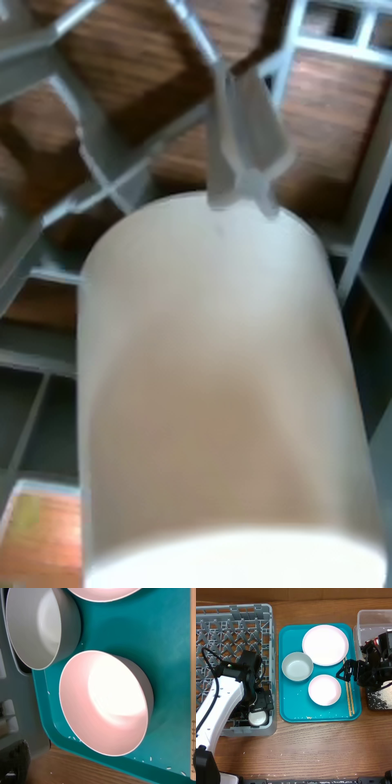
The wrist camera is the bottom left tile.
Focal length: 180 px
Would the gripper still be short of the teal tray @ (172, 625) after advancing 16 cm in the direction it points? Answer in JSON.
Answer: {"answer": false}
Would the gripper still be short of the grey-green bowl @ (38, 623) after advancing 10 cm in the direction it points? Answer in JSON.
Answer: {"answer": true}
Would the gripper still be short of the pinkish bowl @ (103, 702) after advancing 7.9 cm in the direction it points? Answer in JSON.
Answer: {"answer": true}
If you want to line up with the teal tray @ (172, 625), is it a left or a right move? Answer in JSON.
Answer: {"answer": "right"}
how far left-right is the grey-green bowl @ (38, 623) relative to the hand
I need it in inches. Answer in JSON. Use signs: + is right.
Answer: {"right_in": -4.5}
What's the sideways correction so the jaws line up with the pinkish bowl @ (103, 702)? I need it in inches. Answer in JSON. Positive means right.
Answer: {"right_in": -0.4}
